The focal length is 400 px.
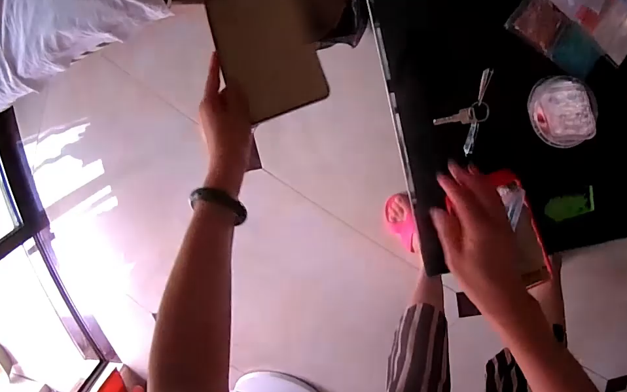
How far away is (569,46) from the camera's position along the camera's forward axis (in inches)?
17.98

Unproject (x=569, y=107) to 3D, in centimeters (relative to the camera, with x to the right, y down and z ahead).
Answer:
(33.0, -11.9, 44.2)

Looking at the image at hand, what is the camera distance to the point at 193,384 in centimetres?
33.0

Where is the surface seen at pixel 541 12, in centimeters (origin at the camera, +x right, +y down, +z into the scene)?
(30.4, -26.1, 45.3)

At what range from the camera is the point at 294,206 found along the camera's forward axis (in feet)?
3.708

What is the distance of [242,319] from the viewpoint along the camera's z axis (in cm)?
132.3

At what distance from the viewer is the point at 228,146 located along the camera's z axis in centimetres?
44.3

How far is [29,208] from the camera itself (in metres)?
1.399

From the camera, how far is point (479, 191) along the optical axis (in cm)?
39.6

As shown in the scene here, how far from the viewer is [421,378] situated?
610mm

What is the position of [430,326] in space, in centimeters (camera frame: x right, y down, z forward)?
(22.2, 25.7, 73.7)

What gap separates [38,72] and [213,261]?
0.684 meters

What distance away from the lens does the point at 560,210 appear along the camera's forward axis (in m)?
0.555
